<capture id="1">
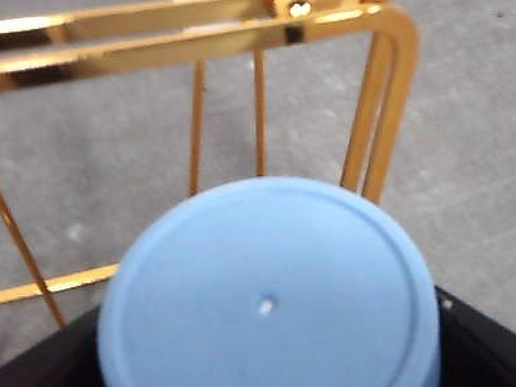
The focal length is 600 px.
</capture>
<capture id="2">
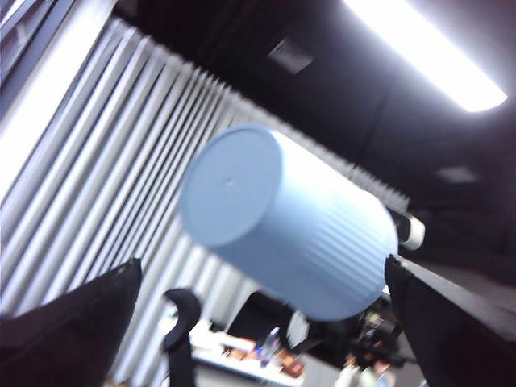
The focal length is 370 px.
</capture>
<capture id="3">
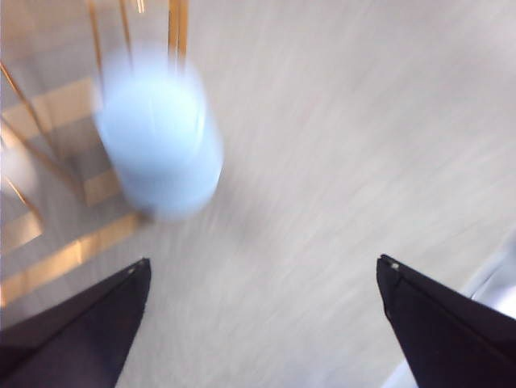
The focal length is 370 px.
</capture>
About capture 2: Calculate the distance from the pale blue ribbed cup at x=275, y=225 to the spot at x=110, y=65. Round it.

296 centimeters.

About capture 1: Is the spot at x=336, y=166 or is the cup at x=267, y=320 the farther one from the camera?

The spot at x=336, y=166.

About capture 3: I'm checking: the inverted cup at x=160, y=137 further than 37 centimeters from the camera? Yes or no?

No.

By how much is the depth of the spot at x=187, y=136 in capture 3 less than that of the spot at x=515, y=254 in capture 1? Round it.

11 centimeters.

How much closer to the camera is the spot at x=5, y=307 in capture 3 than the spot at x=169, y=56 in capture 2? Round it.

261 centimeters.

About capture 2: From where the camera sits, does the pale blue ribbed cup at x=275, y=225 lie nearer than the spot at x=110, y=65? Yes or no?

Yes.

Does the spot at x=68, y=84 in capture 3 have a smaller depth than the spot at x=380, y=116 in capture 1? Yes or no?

No.

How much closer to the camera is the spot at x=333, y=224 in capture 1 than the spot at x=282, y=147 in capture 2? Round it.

5 centimeters.

